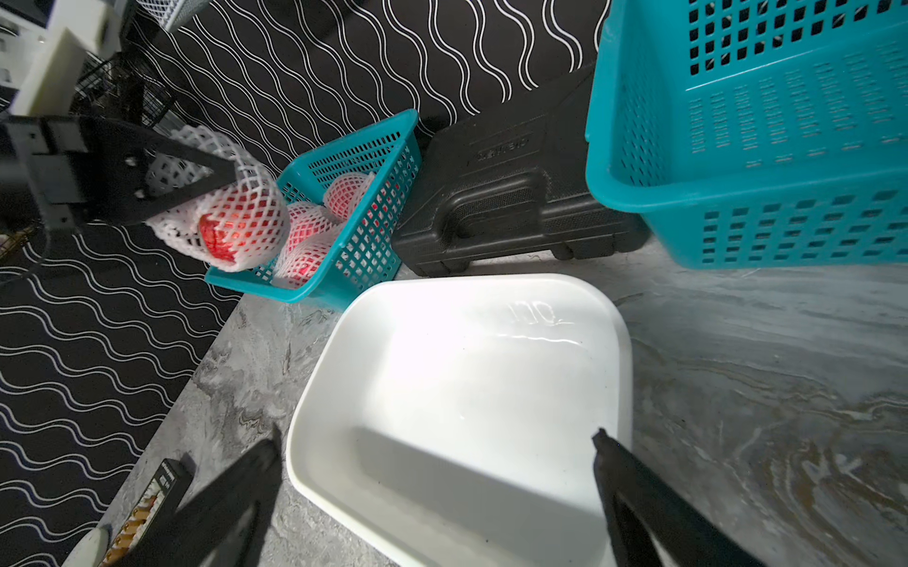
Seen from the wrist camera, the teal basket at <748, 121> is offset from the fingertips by 9.7 in right.
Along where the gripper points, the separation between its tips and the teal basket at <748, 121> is 8.6 in.
